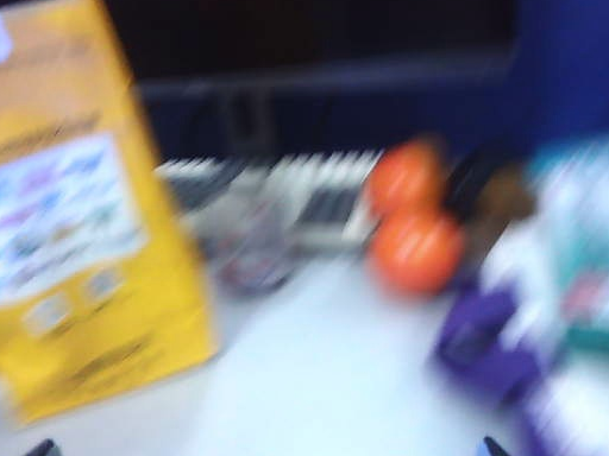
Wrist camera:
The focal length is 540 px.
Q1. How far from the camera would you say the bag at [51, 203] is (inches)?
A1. About 13.8 inches from the camera.

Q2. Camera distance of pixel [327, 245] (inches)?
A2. It's 21.8 inches away.

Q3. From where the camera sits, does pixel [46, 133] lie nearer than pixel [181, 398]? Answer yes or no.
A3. Yes.

